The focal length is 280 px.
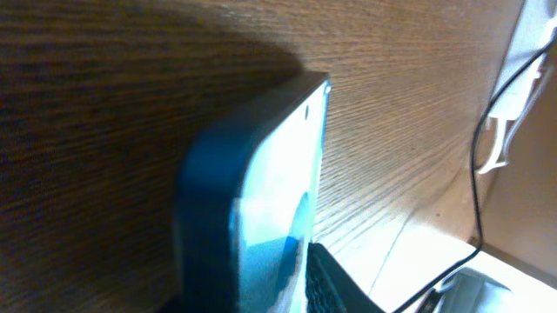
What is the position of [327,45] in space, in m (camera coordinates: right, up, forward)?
(0.017, 0.040, 0.101)

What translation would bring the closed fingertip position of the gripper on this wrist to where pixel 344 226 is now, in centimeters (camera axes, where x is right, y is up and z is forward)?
(3.7, -0.4, 6.0)

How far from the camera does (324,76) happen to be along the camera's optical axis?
0.314ft

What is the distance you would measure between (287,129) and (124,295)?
60 millimetres

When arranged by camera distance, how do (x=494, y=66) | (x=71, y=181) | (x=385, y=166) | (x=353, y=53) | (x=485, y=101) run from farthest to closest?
(x=485, y=101) > (x=494, y=66) > (x=385, y=166) > (x=353, y=53) > (x=71, y=181)

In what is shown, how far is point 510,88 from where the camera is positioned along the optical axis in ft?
1.008

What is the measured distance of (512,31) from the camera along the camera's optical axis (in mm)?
290

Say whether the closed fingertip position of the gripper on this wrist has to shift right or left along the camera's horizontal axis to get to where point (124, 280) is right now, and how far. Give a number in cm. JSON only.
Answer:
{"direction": "left", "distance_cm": 3.8}

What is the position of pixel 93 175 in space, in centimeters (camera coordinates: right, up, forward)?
(-3.9, -0.4, 5.9)

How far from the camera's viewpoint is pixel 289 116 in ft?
0.203

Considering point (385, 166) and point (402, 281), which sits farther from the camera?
point (402, 281)

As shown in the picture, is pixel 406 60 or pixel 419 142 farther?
pixel 419 142

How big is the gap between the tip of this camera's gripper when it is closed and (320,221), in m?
0.044

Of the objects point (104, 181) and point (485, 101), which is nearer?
point (104, 181)

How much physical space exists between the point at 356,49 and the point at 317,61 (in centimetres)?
2.5

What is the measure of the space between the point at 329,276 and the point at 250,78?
57 millimetres

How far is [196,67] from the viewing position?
68mm

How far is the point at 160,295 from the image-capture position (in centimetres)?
8.1

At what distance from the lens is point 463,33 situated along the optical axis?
0.632 feet

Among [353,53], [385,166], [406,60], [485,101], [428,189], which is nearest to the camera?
[353,53]

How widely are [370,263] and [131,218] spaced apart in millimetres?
182

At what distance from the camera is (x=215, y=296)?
0.163 feet

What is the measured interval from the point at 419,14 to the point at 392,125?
2.26 inches

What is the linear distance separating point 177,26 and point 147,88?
0.015m

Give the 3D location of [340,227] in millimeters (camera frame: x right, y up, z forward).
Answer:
(33, -38, 153)

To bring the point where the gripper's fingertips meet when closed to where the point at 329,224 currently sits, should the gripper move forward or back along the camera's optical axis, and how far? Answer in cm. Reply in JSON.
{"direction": "forward", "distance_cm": 4.7}

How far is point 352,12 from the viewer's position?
10.5 centimetres
